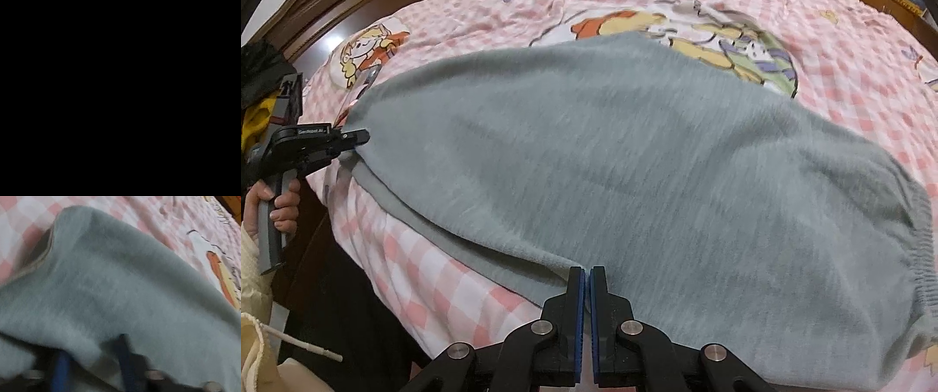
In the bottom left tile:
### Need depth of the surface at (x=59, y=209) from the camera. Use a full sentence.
The distance from the camera to the surface at (x=59, y=209) comes out to 129 millimetres.

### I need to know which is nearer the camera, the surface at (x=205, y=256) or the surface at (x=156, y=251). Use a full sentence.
When the surface at (x=205, y=256) and the surface at (x=156, y=251) are compared by distance to the camera, the closer is the surface at (x=156, y=251).

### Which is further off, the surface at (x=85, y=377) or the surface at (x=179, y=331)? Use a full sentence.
Comparing how far the surface at (x=85, y=377) and the surface at (x=179, y=331) are from the camera, the farther is the surface at (x=179, y=331).

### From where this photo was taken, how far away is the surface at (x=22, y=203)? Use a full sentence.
From the viewpoint of this photo, the surface at (x=22, y=203) is 106 millimetres away.

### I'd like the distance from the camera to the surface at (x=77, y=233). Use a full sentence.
The surface at (x=77, y=233) has a depth from the camera of 113 millimetres.

